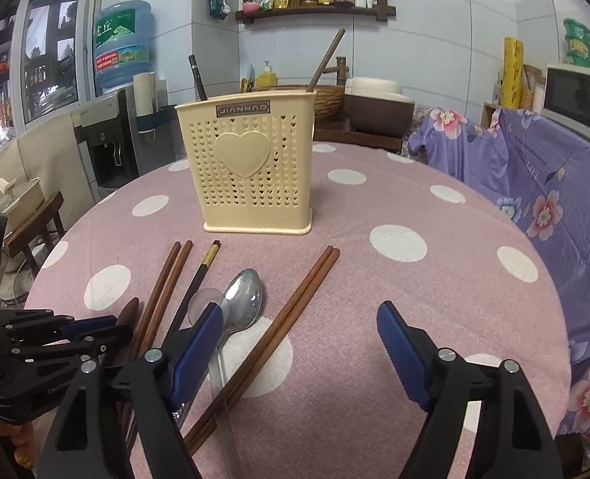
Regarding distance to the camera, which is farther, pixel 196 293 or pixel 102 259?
pixel 102 259

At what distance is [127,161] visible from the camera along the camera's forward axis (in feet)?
2.575

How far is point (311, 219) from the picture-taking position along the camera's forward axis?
31.3 centimetres

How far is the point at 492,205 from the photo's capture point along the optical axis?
34.4cm

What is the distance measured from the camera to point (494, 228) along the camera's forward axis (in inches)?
11.32

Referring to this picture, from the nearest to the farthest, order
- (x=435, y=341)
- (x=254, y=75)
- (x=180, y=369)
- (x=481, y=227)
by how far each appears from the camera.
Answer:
(x=180, y=369) < (x=435, y=341) < (x=481, y=227) < (x=254, y=75)

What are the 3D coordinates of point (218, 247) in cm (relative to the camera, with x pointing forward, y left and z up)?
(26.5, 8.5, -0.9)

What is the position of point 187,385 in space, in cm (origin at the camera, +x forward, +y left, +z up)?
(6.8, 3.7, -5.0)

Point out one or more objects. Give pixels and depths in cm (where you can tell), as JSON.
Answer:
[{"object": "microwave", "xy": [578, 99]}, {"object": "purple flowered cloth", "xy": [542, 203]}, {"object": "water dispenser", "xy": [110, 140]}, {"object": "spoons", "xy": [242, 296], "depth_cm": 18.8}, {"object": "pot", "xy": [22, 203]}]

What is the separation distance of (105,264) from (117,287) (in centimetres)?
5.9

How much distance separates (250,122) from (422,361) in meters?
0.225

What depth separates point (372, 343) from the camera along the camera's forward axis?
6.70 inches

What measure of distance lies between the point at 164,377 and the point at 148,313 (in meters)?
0.155

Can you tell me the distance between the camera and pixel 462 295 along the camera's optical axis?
0.198m

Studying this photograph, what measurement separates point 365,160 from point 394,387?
0.456 metres

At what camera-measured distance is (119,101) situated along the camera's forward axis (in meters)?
0.627

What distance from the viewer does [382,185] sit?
1.296 ft

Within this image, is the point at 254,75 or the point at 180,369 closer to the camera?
the point at 180,369
